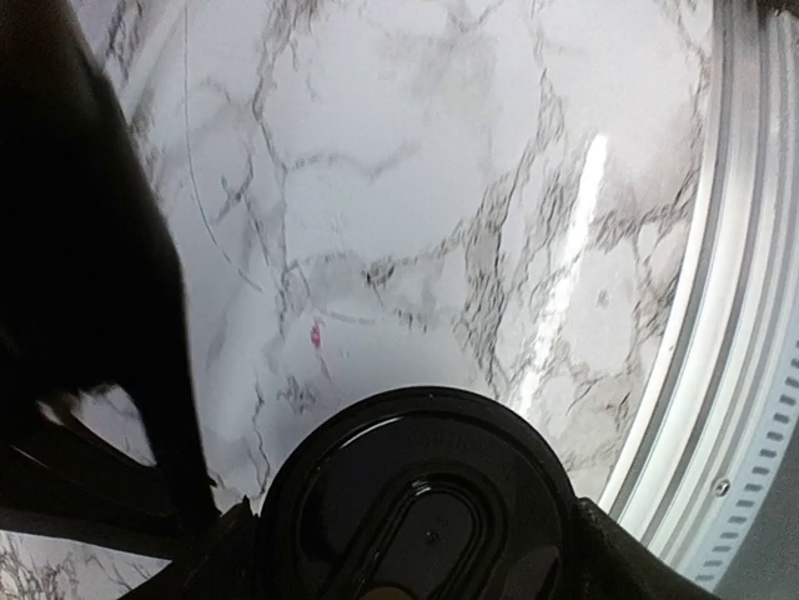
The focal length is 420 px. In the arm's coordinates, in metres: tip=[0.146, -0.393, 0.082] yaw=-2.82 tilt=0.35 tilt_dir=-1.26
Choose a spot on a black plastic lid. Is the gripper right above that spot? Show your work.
Black plastic lid: pixel (426, 494)
Going straight down, the gripper lands at: (411, 528)
Gap right in the image ≈ 0.003 m
Gap up in the image ≈ 0.016 m
Image right, in the arm's axes = (cos(yaw), sin(yaw)) = (cos(-2.82), sin(-2.82)) = (-0.949, -0.316)
Image up, in the arm's axes = (-sin(yaw), cos(yaw)) = (0.316, -0.949)
Move = gap right × image right + gap up × image up = 0.003 × (-0.949, -0.316) + 0.016 × (0.316, -0.949) = (0.002, -0.016) m
Target = tip + move = (0.146, -0.393) + (0.002, -0.016) = (0.148, -0.409) m
Distance to move = √(0.002² + (-0.016)²) = 0.016 m
Lined up (within 0.02 m)? 0.016 < 0.02, so yes
